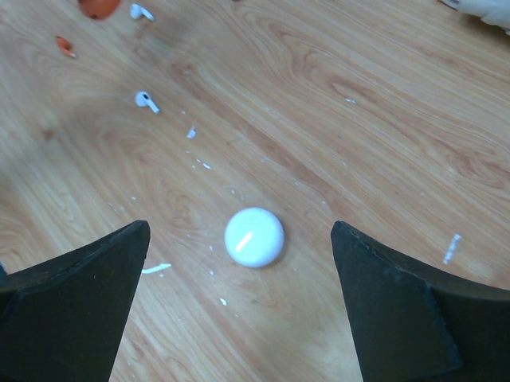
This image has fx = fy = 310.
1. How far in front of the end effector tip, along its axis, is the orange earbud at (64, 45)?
30.4 centimeters from the fingertips.
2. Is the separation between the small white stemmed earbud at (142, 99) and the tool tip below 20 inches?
Yes
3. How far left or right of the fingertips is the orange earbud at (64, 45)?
Probably 22.9 centimeters to the left.
